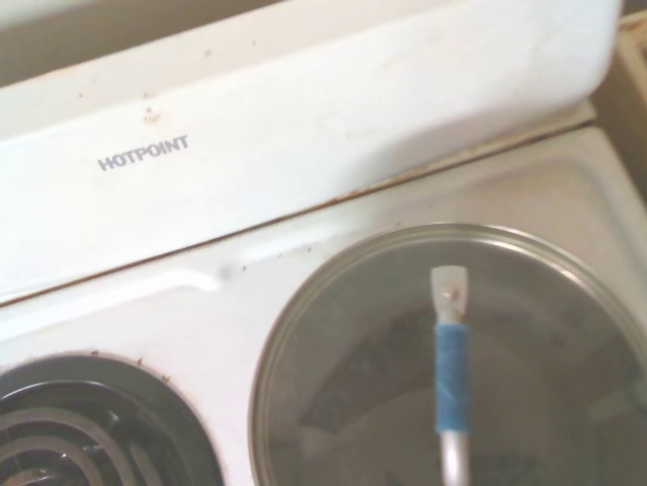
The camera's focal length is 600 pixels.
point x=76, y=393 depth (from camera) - 35.0cm
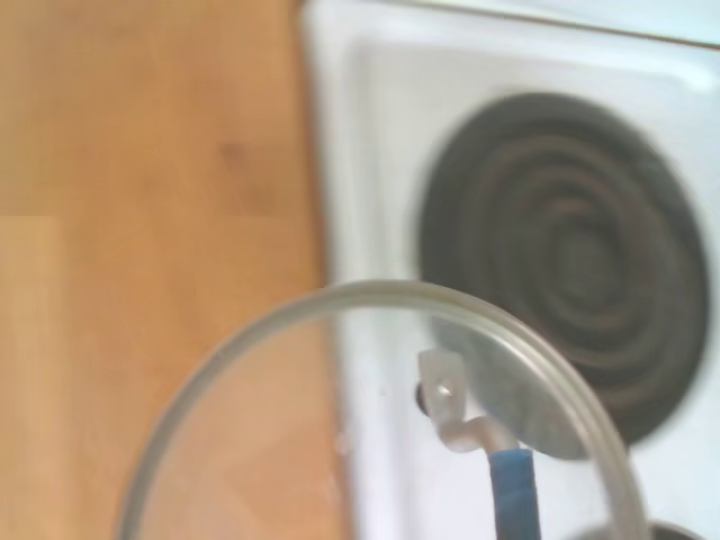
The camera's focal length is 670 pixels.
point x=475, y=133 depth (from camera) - 33.5cm
